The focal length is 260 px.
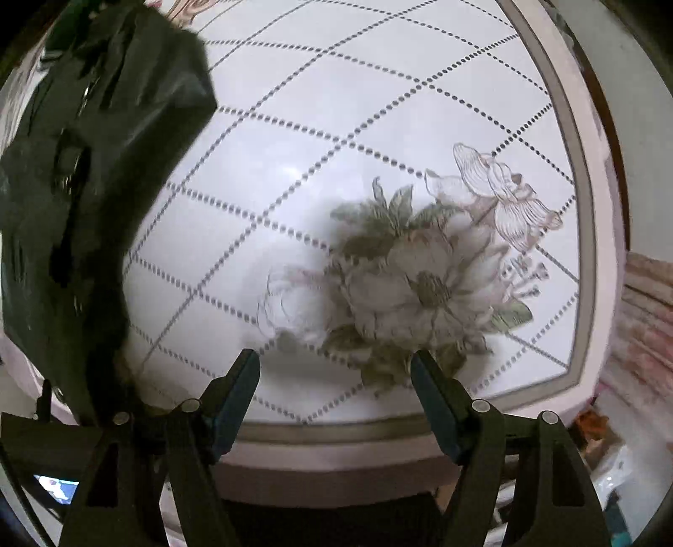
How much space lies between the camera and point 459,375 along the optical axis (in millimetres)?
178

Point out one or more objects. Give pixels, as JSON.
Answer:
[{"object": "table", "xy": [336, 126]}]
